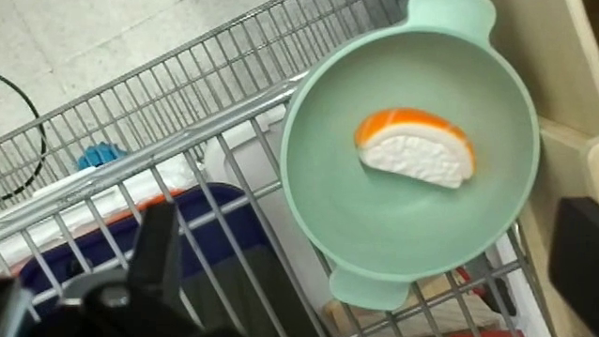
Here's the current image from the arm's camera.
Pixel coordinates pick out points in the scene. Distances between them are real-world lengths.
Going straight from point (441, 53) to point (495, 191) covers 0.07 meters.
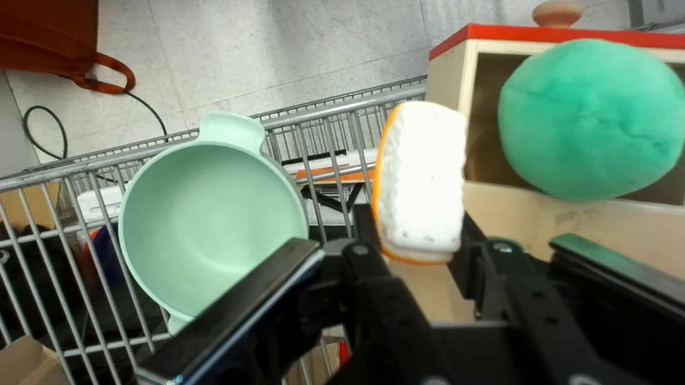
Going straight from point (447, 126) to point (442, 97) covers 0.06 meters.
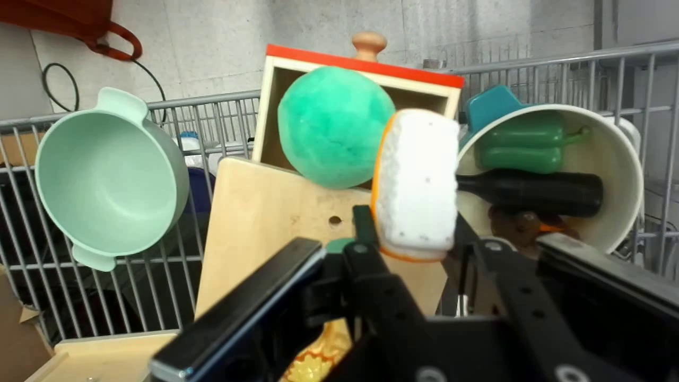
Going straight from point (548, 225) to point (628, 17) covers 0.73 meters.
